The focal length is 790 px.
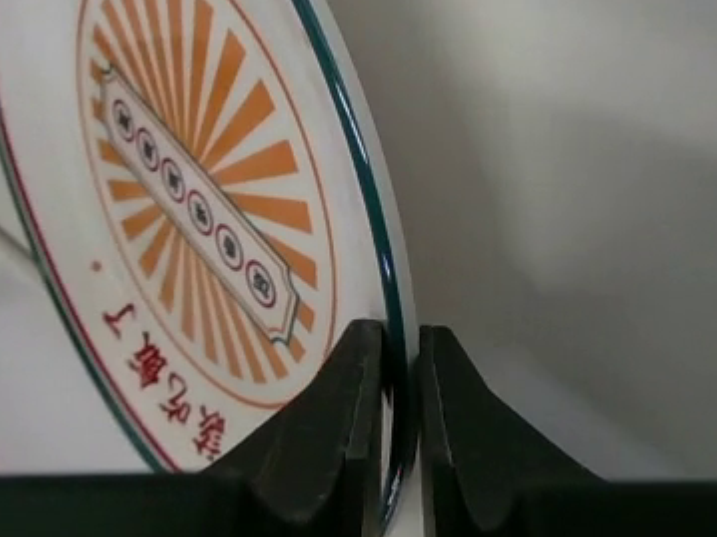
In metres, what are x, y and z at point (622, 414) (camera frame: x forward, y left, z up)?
(0.133, -0.045, -0.025)

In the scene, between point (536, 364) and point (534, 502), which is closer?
point (534, 502)

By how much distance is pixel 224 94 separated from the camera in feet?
0.597

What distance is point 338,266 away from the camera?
6.65 inches

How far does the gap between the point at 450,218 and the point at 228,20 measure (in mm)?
68

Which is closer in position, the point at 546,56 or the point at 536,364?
the point at 546,56

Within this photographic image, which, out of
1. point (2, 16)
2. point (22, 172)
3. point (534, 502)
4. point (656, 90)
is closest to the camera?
point (534, 502)

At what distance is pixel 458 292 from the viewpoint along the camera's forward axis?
152 mm

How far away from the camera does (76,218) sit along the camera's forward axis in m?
0.252

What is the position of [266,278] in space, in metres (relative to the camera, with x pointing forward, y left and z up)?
(0.190, 0.022, -0.002)

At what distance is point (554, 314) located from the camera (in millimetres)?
137

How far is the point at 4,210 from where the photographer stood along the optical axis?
0.330 metres

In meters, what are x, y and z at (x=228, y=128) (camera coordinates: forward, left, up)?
(0.185, 0.030, 0.033)

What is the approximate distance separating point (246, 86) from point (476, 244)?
0.066 metres

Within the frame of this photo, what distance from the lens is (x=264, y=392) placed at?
0.204 m

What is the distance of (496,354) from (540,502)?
0.114m

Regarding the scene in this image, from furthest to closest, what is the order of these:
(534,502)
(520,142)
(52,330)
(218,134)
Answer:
(52,330) → (218,134) → (520,142) → (534,502)

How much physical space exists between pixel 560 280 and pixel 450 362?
0.091ft

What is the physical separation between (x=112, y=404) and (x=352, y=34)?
0.496 ft

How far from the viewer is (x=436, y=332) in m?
0.136

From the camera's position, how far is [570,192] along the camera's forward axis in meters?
0.127

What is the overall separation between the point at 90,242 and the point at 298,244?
10.2cm

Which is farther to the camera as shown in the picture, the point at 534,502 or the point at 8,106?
the point at 8,106
